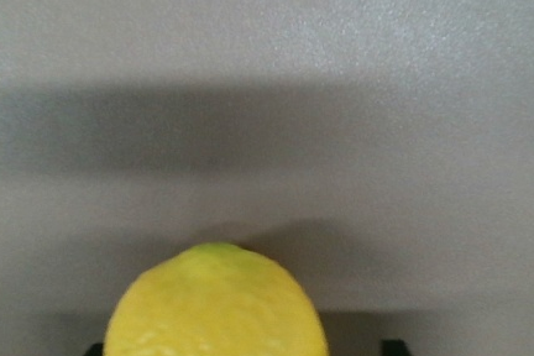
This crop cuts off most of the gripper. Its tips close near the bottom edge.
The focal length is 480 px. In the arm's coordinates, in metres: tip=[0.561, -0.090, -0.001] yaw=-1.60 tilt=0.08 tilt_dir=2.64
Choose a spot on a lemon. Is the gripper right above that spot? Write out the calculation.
Lemon: pixel (218, 355)
Going straight down, the gripper lands at: (250, 351)
Error right in the picture ≈ -0.003 m
Error up in the picture ≈ 0.026 m
Picture right, in the arm's axes = (cos(yaw), sin(yaw)) = (cos(-1.60), sin(-1.60)) = (-0.029, -1.000)
Picture up, in the arm's axes = (-sin(yaw), cos(yaw)) = (1.000, -0.029)
Move = error right × picture right + error up × picture up = -0.003 × (-0.029, -1.000) + 0.026 × (1.000, -0.029) = (0.026, 0.002) m
Target = tip + move = (0.561, -0.090) + (0.026, 0.002) = (0.587, -0.088) m
Length of the move = √(0.026² + 0.002²) = 0.026 m
Lined up (within 0.02 m)? 0.026 ≥ 0.02, so no
